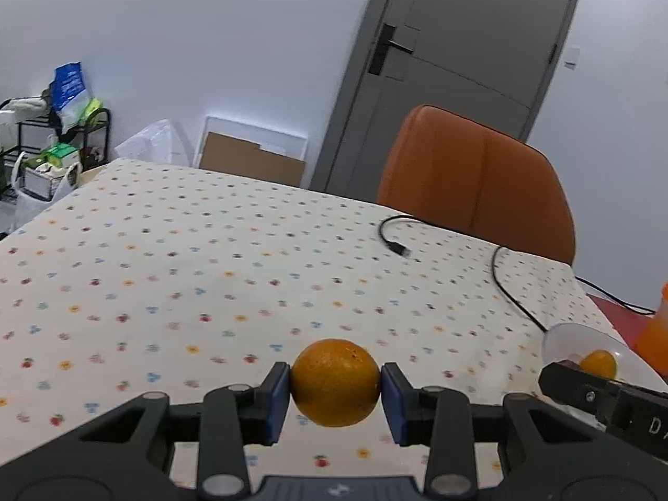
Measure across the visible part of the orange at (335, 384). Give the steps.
Real span ≈ 3.3 cm
Endpoints: (335, 339), (335, 427)
Span in the image = 427 - 339 = 88 px
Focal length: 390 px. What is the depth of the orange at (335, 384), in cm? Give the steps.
Distance from the camera = focal length × real span / span in the image = 390 × 3.3 / 88 = 14.6 cm
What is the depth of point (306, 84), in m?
1.48
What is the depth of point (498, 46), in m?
1.38
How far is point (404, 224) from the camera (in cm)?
49.8
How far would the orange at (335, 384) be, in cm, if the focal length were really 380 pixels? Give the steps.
Distance from the camera = focal length × real span / span in the image = 380 × 3.3 / 88 = 14.2 cm
